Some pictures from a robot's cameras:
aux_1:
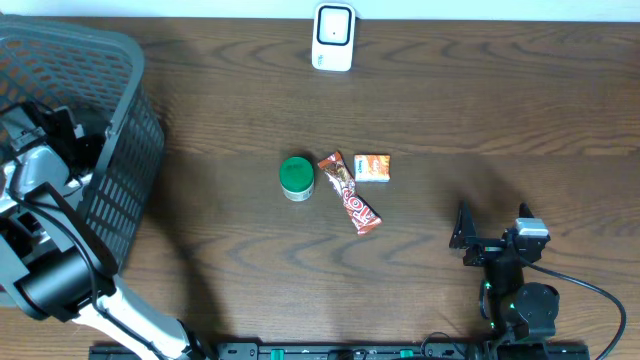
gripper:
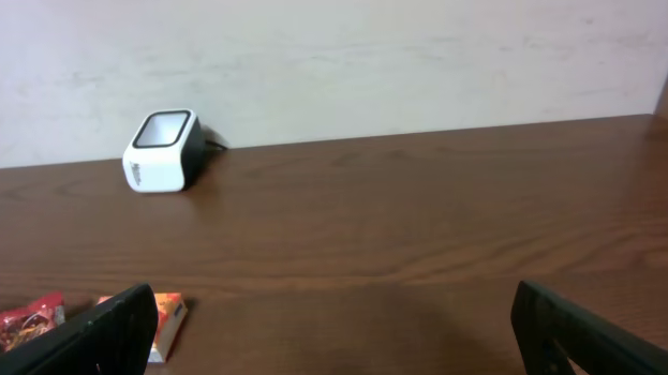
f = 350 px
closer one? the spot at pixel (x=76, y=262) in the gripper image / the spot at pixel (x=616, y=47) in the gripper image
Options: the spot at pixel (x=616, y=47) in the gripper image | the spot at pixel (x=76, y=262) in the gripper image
the spot at pixel (x=76, y=262) in the gripper image
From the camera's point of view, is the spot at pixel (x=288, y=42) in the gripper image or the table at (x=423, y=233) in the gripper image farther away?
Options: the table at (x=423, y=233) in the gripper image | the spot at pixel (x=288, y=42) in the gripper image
the spot at pixel (x=288, y=42) in the gripper image
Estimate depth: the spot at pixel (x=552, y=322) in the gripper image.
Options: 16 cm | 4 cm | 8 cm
8 cm
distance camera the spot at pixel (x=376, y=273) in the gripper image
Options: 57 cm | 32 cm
32 cm
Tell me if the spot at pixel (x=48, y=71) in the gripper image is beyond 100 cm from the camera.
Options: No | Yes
No
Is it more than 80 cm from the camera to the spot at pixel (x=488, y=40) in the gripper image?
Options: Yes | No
No
